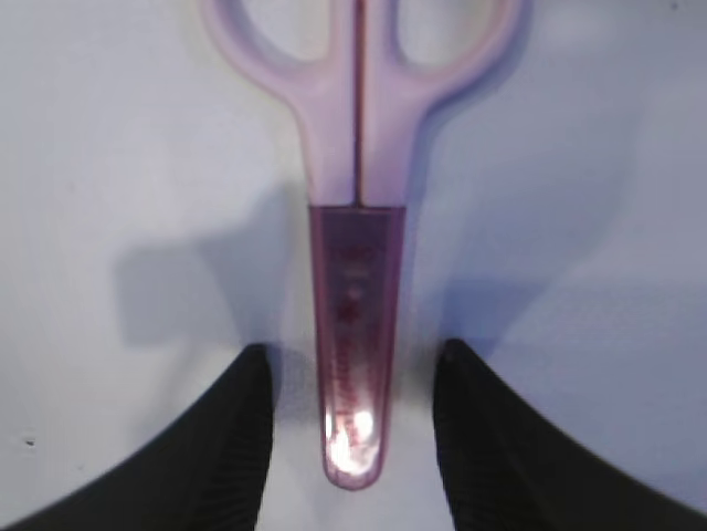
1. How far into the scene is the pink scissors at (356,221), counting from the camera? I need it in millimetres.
102 millimeters
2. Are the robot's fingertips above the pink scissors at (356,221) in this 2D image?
No
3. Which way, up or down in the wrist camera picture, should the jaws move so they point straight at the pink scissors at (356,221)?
Up
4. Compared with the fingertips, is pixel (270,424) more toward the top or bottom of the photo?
Bottom
